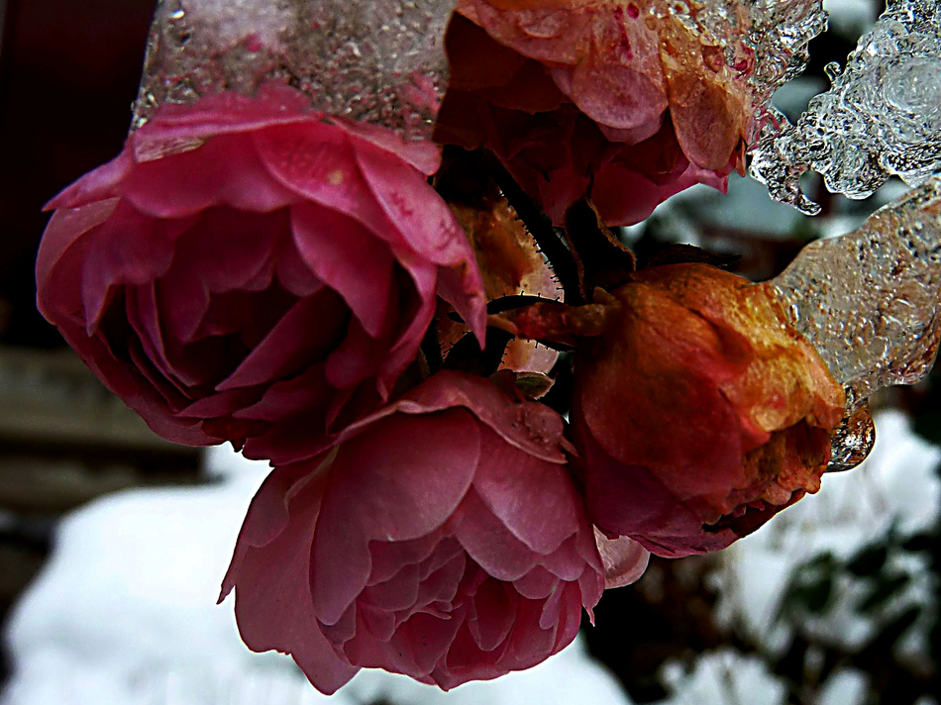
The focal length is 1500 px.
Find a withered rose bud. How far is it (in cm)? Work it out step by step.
Pixel: (691, 408)
Edges: (604, 292), (769, 517)
Span in the image = sqrt((769 - 604)**2 + (517 - 292)**2) = 279 px
True span ~ 3.2 cm
Depth = focal length * true span / span in the image = 1500 * 3.2 / 279 = 17.2 cm
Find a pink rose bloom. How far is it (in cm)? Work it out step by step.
Pixel: (255, 270)
Edges: (40, 290), (470, 249)
Span in the image = sqrt((470 - 40)**2 + (290 - 249)**2) = 432 px
True span ~ 4.8 cm
Depth = focal length * true span / span in the image = 1500 * 4.8 / 432 = 16.7 cm
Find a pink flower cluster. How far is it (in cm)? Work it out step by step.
Pixel: (365, 318)
Edges: (44, 248), (827, 447)
Span in the image = sqrt((827 - 44)**2 + (447 - 248)**2) = 808 px
True span ~ 9.4 cm
Depth = focal length * true span / span in the image = 1500 * 9.4 / 808 = 17.5 cm
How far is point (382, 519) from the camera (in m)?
0.168
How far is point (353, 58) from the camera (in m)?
0.172
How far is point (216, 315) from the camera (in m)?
0.168
